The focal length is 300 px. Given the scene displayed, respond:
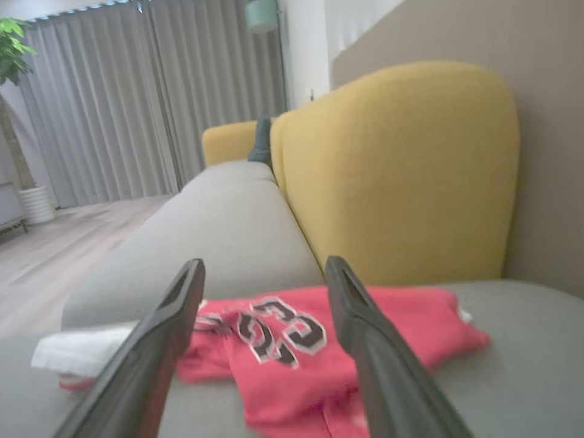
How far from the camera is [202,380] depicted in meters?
0.274

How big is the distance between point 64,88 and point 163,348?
4.344m

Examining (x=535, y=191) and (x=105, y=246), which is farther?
(x=105, y=246)

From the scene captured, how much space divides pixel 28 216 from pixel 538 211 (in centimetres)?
372.9

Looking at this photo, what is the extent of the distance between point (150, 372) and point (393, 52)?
3.660 ft

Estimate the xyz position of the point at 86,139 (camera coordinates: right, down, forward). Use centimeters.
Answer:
(-245.4, -95.7, 339.6)

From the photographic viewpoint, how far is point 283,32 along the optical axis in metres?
3.252

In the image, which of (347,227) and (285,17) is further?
(285,17)

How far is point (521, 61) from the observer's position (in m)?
0.530

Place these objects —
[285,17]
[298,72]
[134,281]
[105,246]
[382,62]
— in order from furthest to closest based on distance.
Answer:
[285,17] → [298,72] → [105,246] → [382,62] → [134,281]

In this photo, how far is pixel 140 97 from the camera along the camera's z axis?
337.7 cm

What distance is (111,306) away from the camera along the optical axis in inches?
21.38

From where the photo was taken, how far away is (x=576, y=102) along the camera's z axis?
17.61 inches

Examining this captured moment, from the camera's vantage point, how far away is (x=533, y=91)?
0.515 metres

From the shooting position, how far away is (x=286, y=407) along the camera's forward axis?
212 millimetres

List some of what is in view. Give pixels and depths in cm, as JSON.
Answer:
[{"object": "yellow backrest", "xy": [395, 170], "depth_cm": 48.7}]

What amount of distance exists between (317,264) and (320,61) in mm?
1555

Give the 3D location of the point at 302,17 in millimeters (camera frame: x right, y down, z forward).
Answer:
(69, -1432, 2238)
